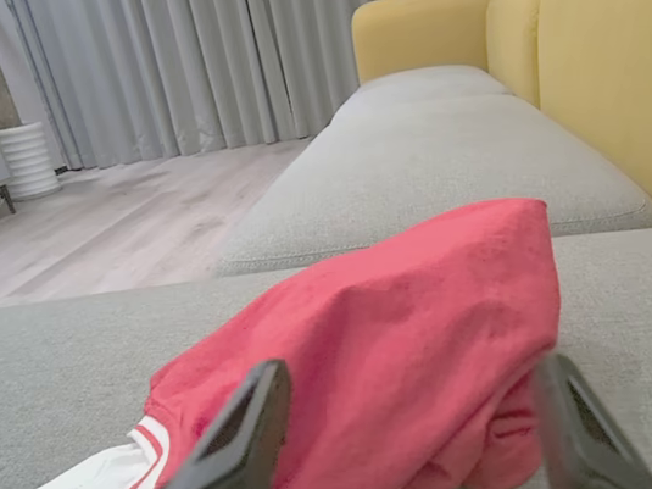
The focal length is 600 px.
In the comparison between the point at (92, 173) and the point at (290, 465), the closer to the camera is the point at (290, 465).
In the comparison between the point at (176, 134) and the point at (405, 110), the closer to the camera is the point at (405, 110).
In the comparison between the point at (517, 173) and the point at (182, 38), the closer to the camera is the point at (517, 173).
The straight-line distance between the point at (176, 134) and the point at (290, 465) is 4.08 metres.
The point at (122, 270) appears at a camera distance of 1.97 metres.
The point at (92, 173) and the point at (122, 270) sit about 2.23 metres from each other.
